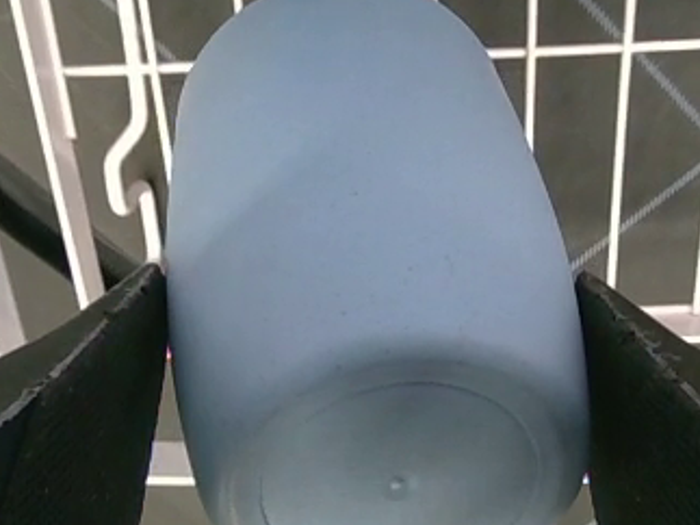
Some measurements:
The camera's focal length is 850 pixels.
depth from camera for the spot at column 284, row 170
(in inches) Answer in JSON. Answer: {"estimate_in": 5.1}
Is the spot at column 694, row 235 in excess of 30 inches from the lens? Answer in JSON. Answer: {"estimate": false}
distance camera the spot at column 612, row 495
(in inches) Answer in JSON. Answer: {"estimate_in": 4.9}
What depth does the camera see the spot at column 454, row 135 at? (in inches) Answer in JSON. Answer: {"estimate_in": 5.3}
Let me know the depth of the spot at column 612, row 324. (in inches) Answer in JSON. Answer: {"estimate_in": 4.9}
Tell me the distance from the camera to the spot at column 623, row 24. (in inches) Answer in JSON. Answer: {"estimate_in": 10.3}
